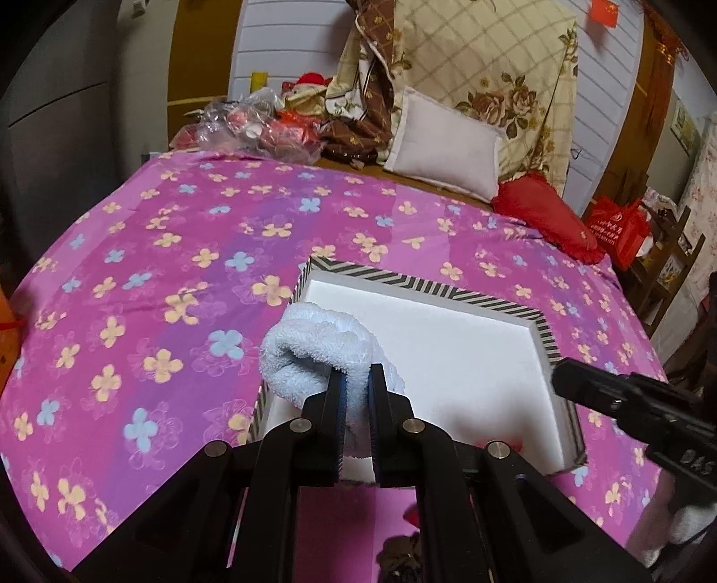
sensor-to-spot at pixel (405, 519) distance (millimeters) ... 169
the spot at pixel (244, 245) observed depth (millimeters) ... 364
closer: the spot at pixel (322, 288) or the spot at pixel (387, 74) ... spot at pixel (322, 288)
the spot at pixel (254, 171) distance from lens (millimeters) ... 559
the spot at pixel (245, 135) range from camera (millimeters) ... 707
